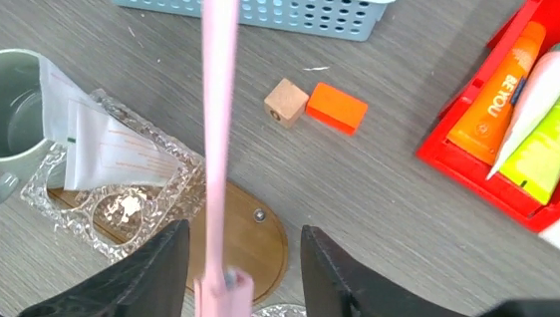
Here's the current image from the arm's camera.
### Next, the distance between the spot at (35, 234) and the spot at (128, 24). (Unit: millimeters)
I'd say 234 millimeters.

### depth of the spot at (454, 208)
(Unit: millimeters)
The camera is 403 millimeters from the spot at (454, 208).

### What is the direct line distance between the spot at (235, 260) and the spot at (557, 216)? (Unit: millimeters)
Straight line: 264 millimeters.

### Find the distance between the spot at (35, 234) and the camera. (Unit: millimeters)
Its depth is about 396 millimeters.

